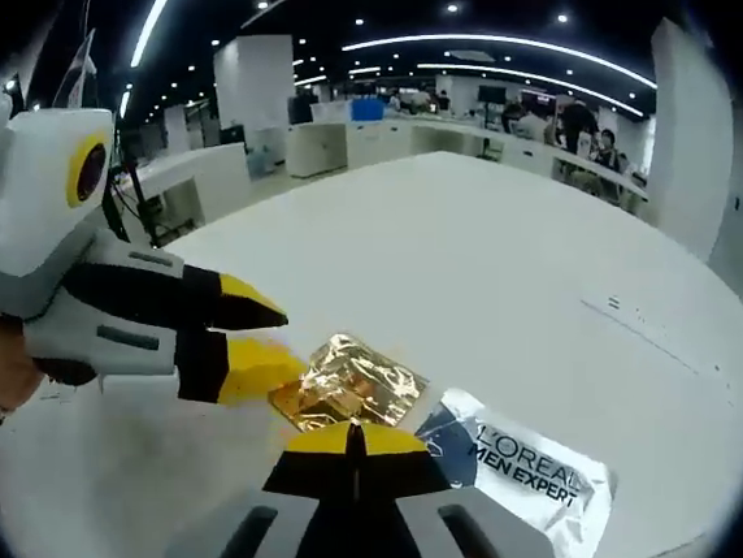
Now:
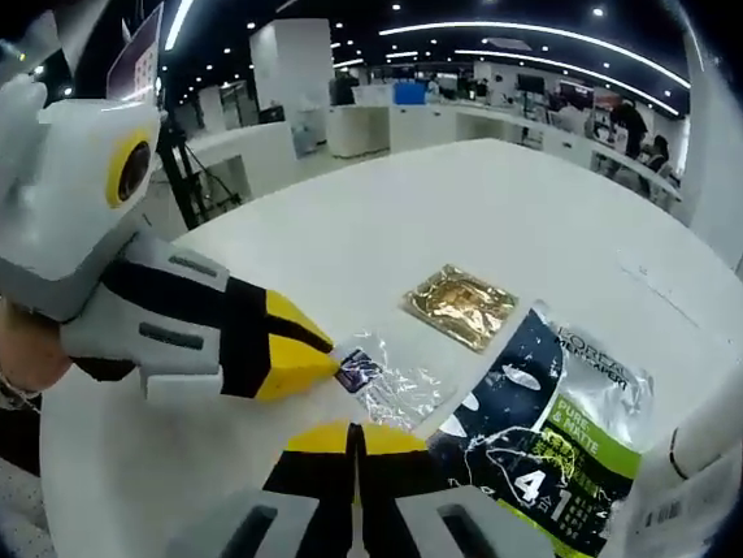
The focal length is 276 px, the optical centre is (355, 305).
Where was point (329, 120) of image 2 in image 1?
[287, 139]
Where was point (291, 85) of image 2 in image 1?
[252, 103]
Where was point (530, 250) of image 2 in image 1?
[463, 295]
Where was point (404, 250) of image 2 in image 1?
[295, 311]
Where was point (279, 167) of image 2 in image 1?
[234, 189]
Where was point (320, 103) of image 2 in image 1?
[279, 122]
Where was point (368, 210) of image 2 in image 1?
[272, 254]
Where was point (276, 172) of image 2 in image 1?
[229, 195]
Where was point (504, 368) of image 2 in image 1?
hidden
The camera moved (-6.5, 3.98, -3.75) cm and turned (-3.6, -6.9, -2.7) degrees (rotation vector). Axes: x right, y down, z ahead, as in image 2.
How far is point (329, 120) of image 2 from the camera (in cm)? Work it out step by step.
In image 1: (287, 139)
Lens distortion: too large to triangulate
Depth: about 304.8 cm
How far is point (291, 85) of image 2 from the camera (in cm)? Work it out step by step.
In image 1: (252, 103)
Lens distortion: too large to triangulate
Depth: about 330.6 cm
